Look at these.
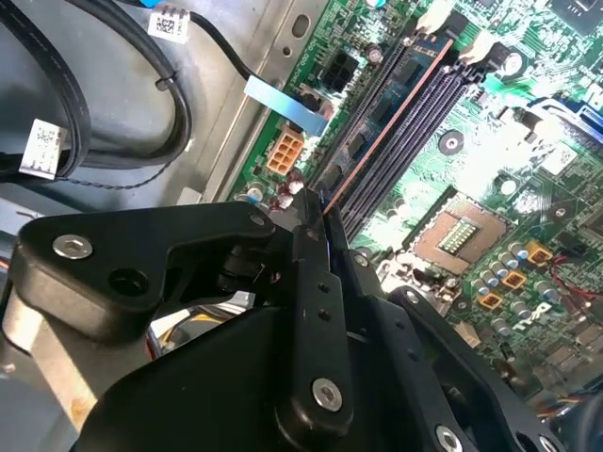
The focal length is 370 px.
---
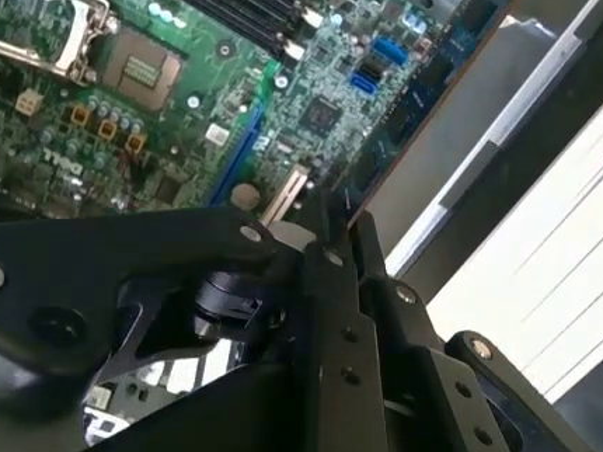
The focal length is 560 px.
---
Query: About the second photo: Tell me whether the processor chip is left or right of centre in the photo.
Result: Left.
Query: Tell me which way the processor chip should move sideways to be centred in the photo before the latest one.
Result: Left.
